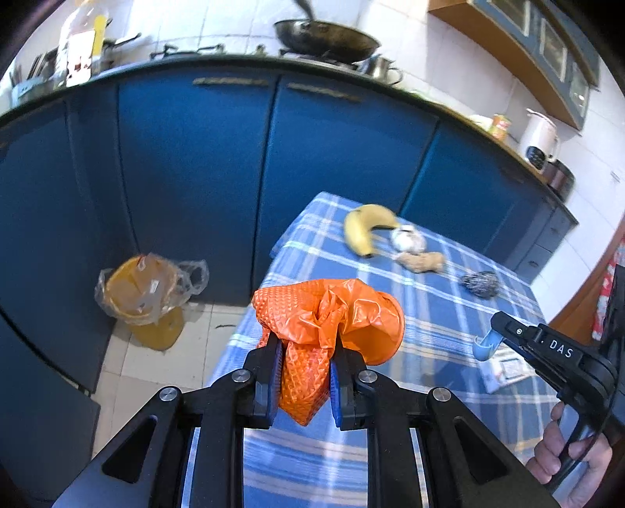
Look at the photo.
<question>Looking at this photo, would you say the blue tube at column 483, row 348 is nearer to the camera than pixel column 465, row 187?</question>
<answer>Yes.</answer>
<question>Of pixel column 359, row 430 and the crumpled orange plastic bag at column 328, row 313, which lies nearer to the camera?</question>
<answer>crumpled orange plastic bag at column 328, row 313</answer>
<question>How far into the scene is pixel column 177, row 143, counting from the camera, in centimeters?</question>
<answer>43.1</answer>
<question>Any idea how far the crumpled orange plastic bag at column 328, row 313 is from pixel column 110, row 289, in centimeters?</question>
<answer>69.1</answer>
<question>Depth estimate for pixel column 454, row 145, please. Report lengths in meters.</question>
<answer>0.485</answer>
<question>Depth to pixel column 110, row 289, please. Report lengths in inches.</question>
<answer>20.0</answer>
